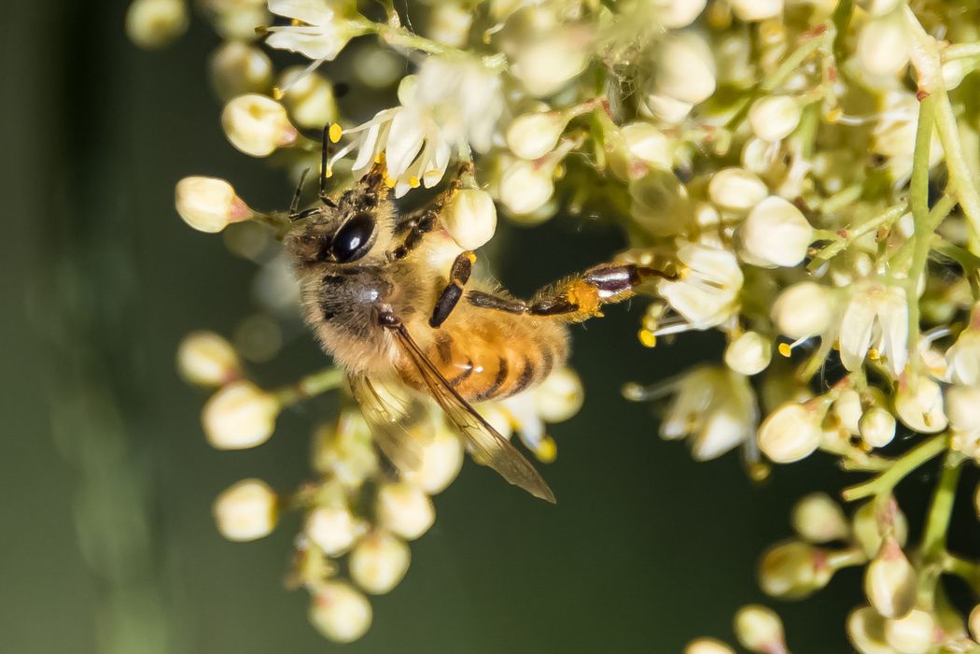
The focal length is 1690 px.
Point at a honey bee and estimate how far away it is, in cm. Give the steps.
Pixel: (432, 319)
Opposite edges: (291, 231), (538, 380)
Size in the image = sqrt((538 - 291)**2 + (380 - 231)**2) = 288 px
True size ~ 1.1 cm
Depth = focal length * true size / size in the image = 1690 * 1.1 / 288 = 6.5 cm
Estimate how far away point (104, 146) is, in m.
0.054
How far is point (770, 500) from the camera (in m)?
0.086
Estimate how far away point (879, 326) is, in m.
0.055
